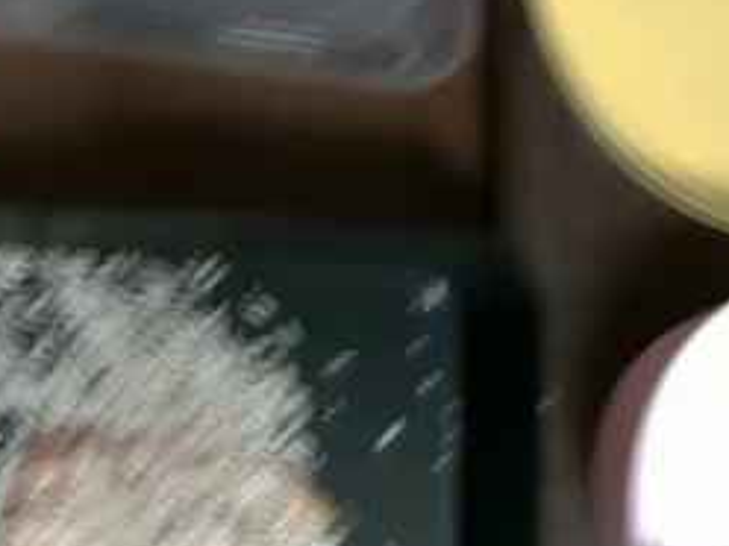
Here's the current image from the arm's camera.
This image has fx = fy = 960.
From the viewpoint of this photo, point (110, 239) is 9.7 in away.
In the real scene, point (410, 300) and point (521, 453) are separated by 2.2 in, point to point.
The camera is separated from point (692, 95) by 12.0 in.
The estimated depth of point (236, 462) from the camera is 10.4 in.
The camera is separated from point (410, 300) by 11.2 in.
The depth of point (51, 133) is 10.3 in.
Along the camera's viewing axis, point (521, 453) is 10.3 in out.
The actual distance between point (110, 239) and point (692, 95) is close to 7.4 in.
